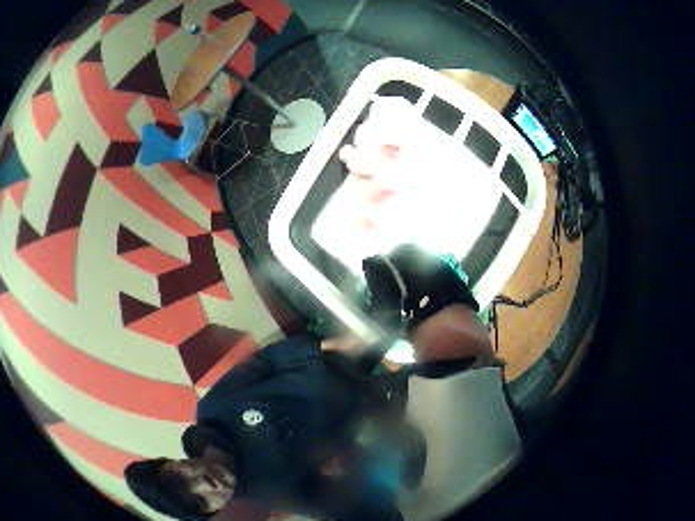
Prompt: What's the distance to point (x=170, y=327) from the camera position (cm)? Just the number.
Response: 67.4

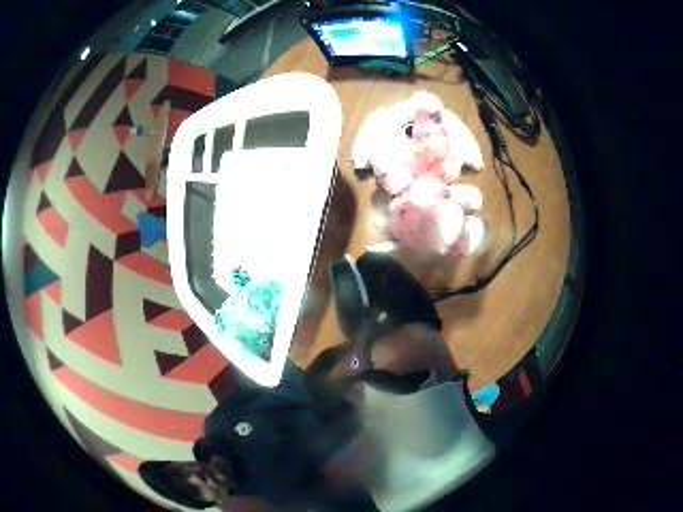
Prompt: What's the distance to point (x=178, y=336) from the camera position (cm)? Just the number.
Response: 102.2

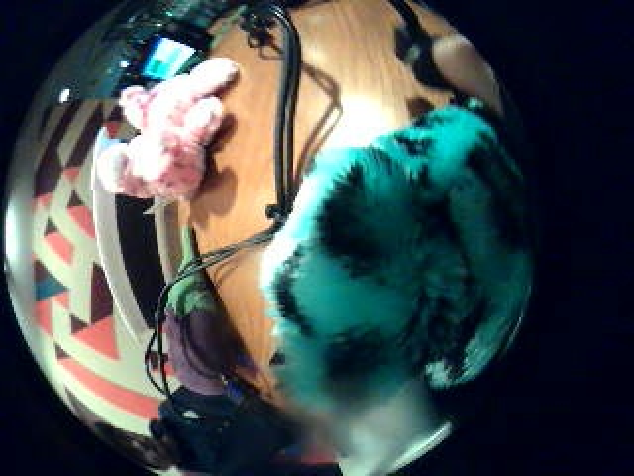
Prompt: What's the distance to point (x=298, y=147) from the camera position (cm)? Just the number.
Response: 9.4

